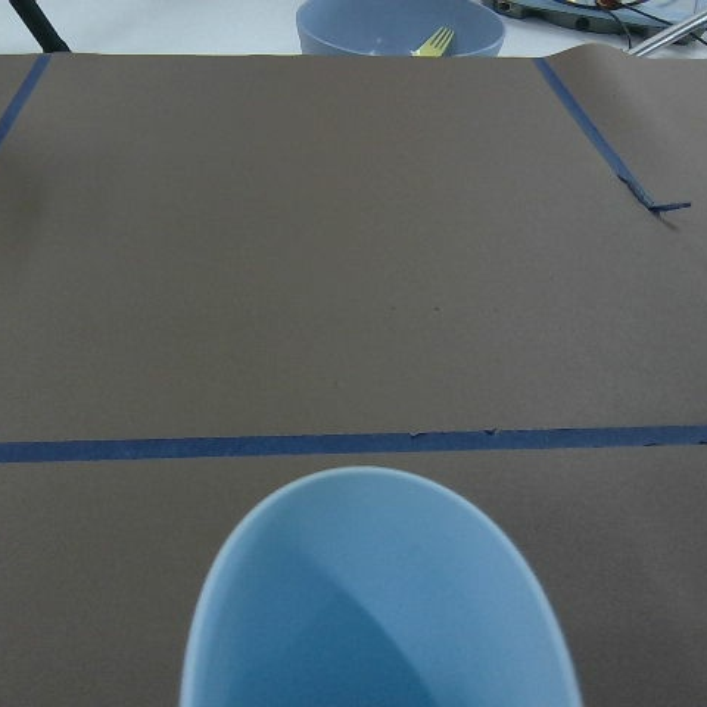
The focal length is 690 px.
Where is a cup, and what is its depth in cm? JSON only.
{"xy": [379, 589], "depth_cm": 16.6}
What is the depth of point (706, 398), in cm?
29.7
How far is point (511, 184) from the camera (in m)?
0.42
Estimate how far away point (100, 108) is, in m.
0.48
